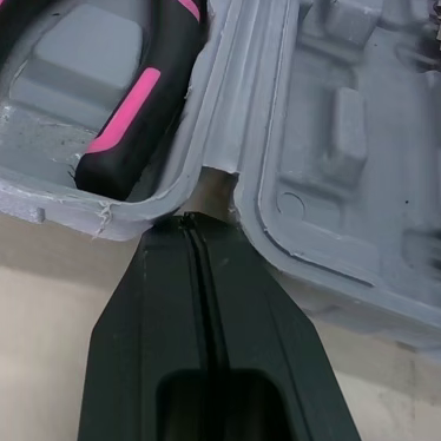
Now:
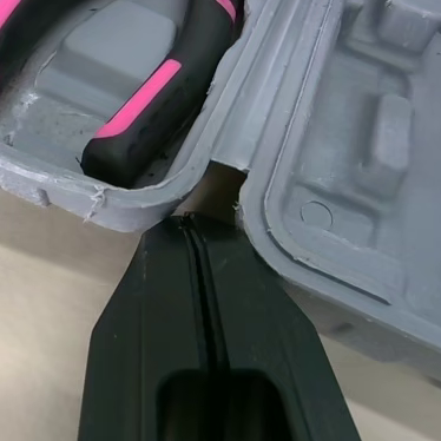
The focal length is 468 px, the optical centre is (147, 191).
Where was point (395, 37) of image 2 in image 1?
[341, 32]
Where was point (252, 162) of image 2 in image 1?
[241, 164]
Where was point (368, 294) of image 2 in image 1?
[353, 278]
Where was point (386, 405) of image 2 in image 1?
[369, 370]
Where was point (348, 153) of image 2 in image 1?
[316, 147]
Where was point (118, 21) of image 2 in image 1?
[88, 28]
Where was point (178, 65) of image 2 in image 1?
[158, 73]
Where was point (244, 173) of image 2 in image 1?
[235, 176]
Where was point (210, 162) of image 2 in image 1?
[202, 168]
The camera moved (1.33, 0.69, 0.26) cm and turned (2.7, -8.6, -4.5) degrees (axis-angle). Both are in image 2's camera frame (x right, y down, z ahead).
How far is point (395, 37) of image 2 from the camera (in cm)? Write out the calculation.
Match in image 1: (341, 32)
Lens distortion: small
Corrected for the turn = (341, 32) rotated by (-2.7, 8.6, 4.5) degrees = (438, 64)
Parallax in x = 438 - 395 = 43 px
Pixels from centre = 438 - 147 = 291 px
Depth = (focal length × move right - pixels from centre × move ahead) / parallax = (468 × 1.33 - 291 × 0.26) / 43 = (622.44 - 75.66) / 43 = 546.78 / 43 = 12.7 cm
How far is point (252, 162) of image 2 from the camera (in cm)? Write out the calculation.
Match in image 1: (241, 164)
Lens distortion: small
Corrected for the turn = (241, 164) rotated by (-2.7, 8.6, 4.5) degrees = (318, 196)
Parallax in x = 318 - 252 = 66 px
Pixels from centre = 318 - 147 = 171 px
Depth = (focal length × move right - pixels from centre × move ahead) / parallax = (468 × 1.33 - 171 × 0.26) / 66 = (622.44 - 44.46) / 66 = 577.98 / 66 = 8.8 cm
